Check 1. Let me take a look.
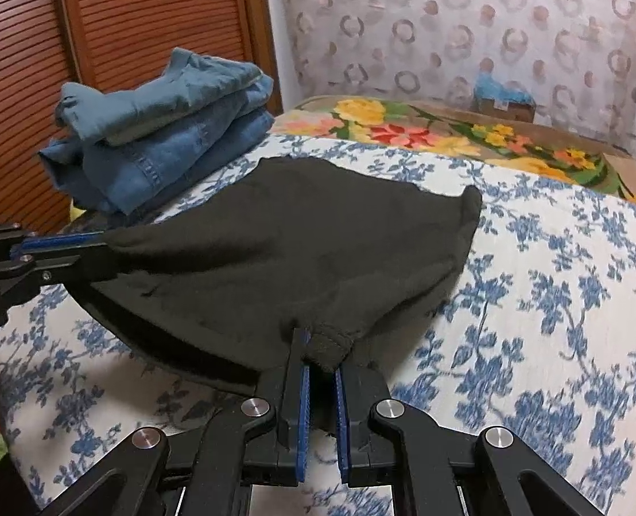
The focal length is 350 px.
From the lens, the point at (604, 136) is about 4.7 ft away.
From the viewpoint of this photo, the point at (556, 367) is 0.6 ft away.
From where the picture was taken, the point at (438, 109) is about 4.1 ft away.
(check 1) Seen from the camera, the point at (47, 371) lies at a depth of 0.7 ft.
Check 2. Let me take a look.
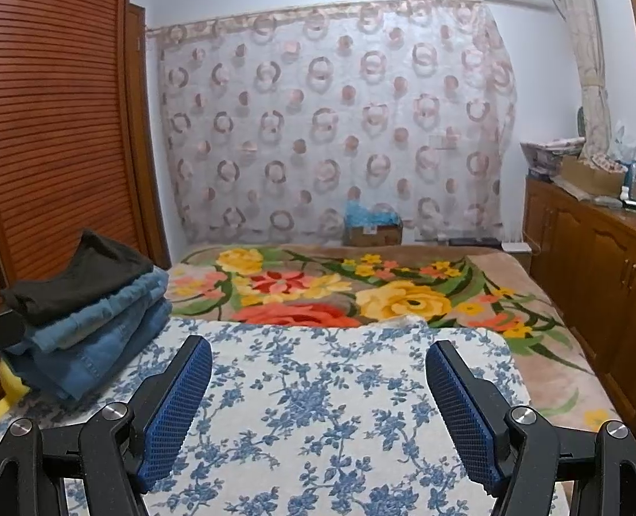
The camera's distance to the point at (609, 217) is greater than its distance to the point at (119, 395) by 2.4 ft.
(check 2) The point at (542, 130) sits 6.0 ft from the camera.
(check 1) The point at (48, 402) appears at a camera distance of 0.6 ft.
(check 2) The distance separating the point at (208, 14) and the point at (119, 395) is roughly 7.8 ft.
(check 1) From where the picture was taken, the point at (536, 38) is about 4.4 ft away.
